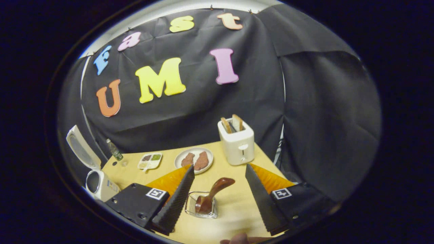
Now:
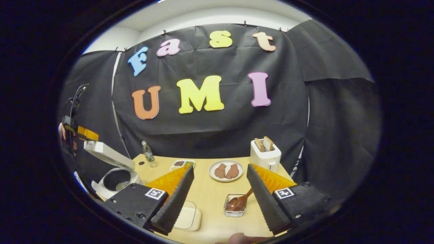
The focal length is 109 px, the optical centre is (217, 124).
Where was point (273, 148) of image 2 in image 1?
[243, 128]
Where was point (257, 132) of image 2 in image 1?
[227, 113]
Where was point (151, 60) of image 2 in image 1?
[112, 56]
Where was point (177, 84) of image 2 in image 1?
[136, 73]
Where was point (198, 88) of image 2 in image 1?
[157, 73]
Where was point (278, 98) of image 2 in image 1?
[247, 74]
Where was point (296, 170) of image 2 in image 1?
[280, 152]
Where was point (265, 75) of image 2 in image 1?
[230, 51]
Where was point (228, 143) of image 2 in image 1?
[195, 129]
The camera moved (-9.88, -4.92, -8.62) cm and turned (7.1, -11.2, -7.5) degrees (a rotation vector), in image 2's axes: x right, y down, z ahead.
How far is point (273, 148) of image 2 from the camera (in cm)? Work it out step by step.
In image 1: (243, 128)
Lens distortion: too large to triangulate
Depth by eye ≈ 50.4 cm
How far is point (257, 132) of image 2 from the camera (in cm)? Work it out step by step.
In image 1: (227, 113)
Lens distortion: small
With the camera's turn undone = (227, 113) rotated by (-7.1, 11.2, 7.5) degrees = (250, 129)
Shift in x = 250 − 257 = -7 px, too small to triangulate
Depth by eye ≈ 83.2 cm
